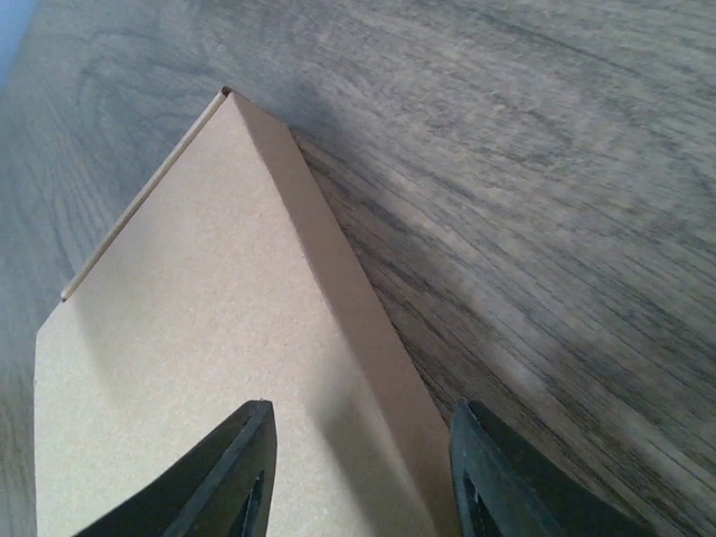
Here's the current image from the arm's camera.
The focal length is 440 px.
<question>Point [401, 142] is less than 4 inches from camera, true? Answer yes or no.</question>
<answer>No.</answer>
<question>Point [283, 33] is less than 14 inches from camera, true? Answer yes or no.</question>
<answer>Yes.</answer>
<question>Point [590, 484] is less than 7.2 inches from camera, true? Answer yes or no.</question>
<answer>Yes.</answer>
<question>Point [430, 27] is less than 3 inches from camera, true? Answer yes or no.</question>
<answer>No.</answer>
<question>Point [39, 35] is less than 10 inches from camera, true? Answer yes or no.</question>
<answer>No.</answer>
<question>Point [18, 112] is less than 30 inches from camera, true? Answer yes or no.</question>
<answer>Yes.</answer>
